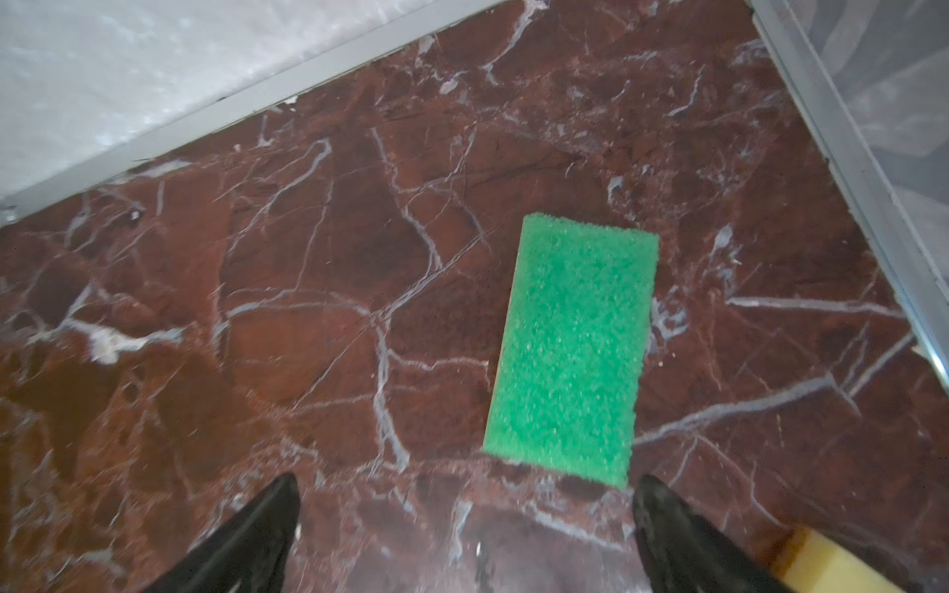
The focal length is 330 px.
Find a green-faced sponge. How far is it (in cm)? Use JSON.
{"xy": [572, 349], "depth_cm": 16.9}
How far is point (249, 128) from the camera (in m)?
0.219
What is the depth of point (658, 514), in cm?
8.2
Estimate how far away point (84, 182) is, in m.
0.231
